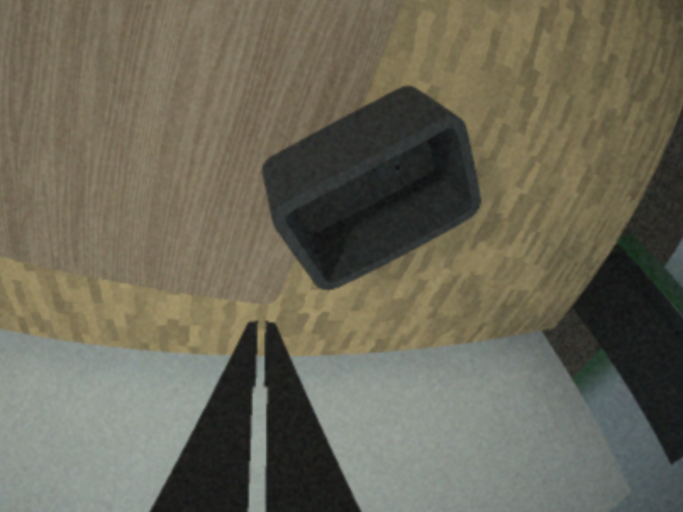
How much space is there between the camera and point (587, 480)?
1.167 ft

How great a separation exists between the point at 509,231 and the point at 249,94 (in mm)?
262

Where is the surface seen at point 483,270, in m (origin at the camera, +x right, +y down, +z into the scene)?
(0.142, 0.017, 0.358)

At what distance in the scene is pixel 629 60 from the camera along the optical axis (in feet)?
0.808

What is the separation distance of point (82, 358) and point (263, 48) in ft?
1.090

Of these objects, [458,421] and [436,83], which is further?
[458,421]

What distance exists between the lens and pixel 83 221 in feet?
0.679

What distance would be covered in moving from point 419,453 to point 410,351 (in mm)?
136

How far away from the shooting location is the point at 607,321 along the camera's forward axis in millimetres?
2188

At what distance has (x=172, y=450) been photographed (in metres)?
0.276

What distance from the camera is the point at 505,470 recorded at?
13.93 inches

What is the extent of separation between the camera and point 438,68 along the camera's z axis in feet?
0.687

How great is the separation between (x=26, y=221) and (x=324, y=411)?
1.037 feet

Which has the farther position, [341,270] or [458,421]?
[458,421]

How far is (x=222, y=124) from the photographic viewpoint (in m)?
0.195

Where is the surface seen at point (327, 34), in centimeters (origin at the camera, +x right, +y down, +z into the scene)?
(-0.3, -11.8, 17.8)

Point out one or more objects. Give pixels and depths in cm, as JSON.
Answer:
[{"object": "bin", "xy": [372, 202], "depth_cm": 25.8}]

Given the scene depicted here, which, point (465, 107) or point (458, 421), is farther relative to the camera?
point (458, 421)
